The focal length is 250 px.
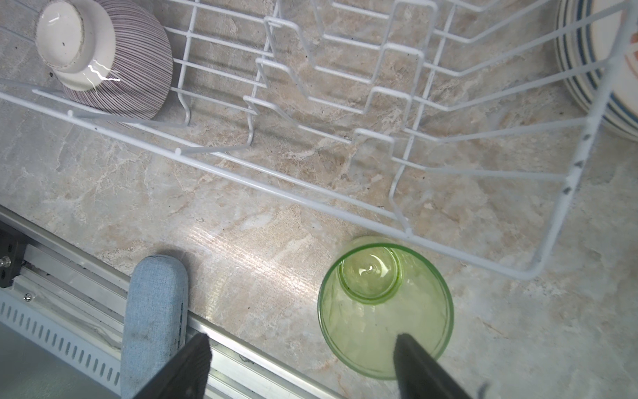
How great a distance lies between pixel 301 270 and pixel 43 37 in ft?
0.936

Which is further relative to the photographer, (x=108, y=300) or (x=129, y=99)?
(x=108, y=300)

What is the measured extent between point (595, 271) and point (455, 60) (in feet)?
0.689

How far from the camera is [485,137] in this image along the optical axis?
23.4 cm

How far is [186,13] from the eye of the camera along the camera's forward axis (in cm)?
25.9

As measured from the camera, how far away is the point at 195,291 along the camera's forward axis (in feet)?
0.878

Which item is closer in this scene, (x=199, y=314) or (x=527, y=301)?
(x=527, y=301)

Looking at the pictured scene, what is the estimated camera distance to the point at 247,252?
260 millimetres

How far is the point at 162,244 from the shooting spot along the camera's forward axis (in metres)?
0.270

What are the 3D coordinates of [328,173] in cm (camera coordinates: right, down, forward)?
(0.8, -2.4, 25.0)

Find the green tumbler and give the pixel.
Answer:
(386, 310)

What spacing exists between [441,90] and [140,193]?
0.330m

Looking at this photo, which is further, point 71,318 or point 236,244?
point 71,318

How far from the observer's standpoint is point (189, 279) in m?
0.268

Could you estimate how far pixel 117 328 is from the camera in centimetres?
28.0

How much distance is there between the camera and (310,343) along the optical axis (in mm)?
256

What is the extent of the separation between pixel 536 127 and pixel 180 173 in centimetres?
34.5

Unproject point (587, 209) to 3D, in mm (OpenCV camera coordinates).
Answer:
(228, 8, 229)
